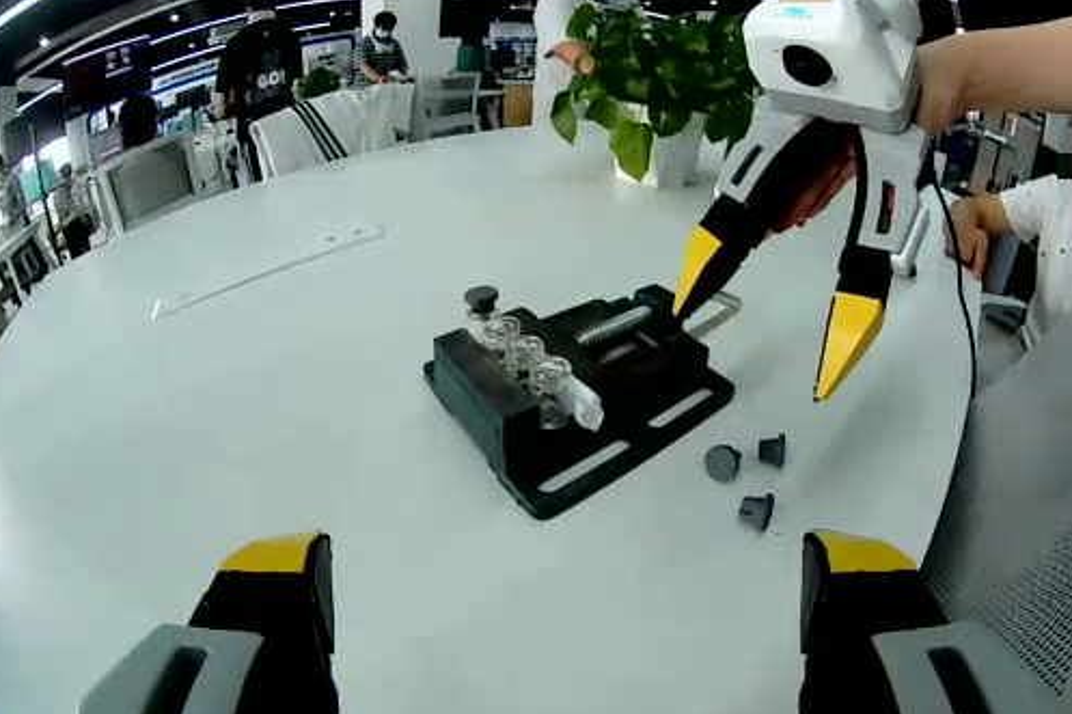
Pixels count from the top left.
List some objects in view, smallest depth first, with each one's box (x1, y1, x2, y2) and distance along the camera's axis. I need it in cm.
gray rubber stopper: [738, 492, 774, 533], 18.6 cm
small glass vial: [528, 356, 572, 429], 20.8 cm
gray rubber stopper: [705, 444, 742, 483], 21.5 cm
gray rubber stopper: [757, 434, 785, 468], 21.8 cm
small glass vial: [503, 334, 546, 380], 22.5 cm
small glass vial: [477, 315, 522, 358], 23.8 cm
small glass vial: [464, 285, 498, 347], 24.6 cm
gray rubber stopper: [464, 285, 498, 317], 24.6 cm
green potted plant: [552, 4, 759, 181], 55.5 cm
green potted plant: [293, 65, 341, 101], 235.5 cm
gray mesh chair: [414, 73, 481, 140], 265.1 cm

